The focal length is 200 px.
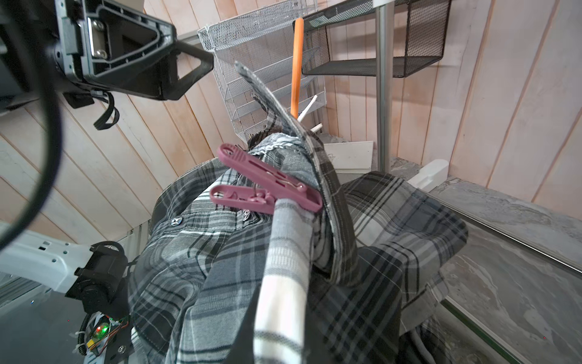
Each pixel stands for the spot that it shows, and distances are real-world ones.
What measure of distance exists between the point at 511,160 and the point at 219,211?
0.569 meters

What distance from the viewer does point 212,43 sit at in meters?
0.556

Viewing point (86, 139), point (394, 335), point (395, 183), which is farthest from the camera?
point (86, 139)

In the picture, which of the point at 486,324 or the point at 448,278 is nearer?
the point at 486,324

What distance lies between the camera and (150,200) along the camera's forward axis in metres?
0.701

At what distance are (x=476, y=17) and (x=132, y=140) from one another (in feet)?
2.832

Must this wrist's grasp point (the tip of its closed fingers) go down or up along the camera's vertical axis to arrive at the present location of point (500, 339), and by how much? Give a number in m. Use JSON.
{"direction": "down", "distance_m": 0.140}

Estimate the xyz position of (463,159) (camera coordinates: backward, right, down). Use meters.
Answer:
(-0.483, 0.439, -0.044)

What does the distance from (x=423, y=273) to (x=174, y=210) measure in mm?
244

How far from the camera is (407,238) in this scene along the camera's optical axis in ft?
0.677

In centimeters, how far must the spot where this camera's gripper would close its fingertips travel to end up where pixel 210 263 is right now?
10.1

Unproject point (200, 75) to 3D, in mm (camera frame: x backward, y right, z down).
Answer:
(-231, -90, -110)

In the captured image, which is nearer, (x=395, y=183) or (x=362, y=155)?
(x=395, y=183)

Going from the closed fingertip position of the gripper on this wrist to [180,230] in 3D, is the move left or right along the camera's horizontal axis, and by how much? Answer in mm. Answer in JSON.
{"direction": "left", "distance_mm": 95}

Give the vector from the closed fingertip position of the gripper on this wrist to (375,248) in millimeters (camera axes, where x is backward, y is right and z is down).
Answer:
(-105, 94, 13)

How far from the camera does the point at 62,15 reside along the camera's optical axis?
176 millimetres

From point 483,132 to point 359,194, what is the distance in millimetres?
389

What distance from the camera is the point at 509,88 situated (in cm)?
37.4

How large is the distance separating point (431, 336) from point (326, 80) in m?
0.824

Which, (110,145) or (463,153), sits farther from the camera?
(110,145)

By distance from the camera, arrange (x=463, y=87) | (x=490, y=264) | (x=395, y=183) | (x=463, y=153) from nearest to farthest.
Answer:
(x=395, y=183) < (x=490, y=264) < (x=463, y=87) < (x=463, y=153)

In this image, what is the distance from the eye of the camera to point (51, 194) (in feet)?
1.874

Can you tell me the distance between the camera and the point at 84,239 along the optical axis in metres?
0.649

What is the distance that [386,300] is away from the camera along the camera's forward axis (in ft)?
0.572

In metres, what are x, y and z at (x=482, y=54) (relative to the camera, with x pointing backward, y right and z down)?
(-0.388, 0.389, -0.222)

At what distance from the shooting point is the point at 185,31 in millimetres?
589

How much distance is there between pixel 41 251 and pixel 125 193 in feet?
1.193
